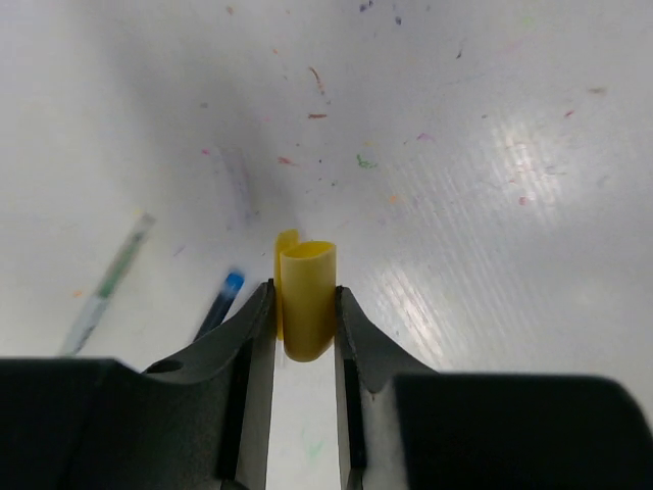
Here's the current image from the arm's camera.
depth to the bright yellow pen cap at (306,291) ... 5.3 inches
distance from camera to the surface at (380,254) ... 8.1 inches
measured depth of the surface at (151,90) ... 7.8 inches
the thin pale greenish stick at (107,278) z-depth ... 9.0 inches
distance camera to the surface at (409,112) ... 7.3 inches
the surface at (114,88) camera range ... 7.8 inches
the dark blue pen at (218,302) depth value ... 8.7 inches
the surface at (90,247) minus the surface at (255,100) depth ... 1.3 inches
